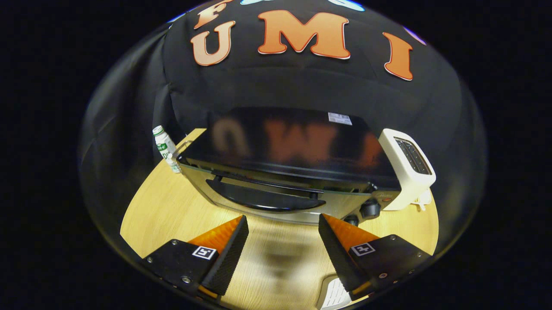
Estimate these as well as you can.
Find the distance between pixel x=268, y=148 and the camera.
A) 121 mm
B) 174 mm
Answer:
B
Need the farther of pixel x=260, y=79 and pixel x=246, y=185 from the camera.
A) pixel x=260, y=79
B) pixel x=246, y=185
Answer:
A
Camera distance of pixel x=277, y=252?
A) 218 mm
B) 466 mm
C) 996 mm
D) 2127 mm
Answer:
A
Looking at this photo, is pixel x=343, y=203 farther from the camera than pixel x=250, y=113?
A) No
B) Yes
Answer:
A
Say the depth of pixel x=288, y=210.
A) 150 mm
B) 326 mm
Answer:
A
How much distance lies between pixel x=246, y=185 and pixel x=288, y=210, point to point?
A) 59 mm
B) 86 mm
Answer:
A
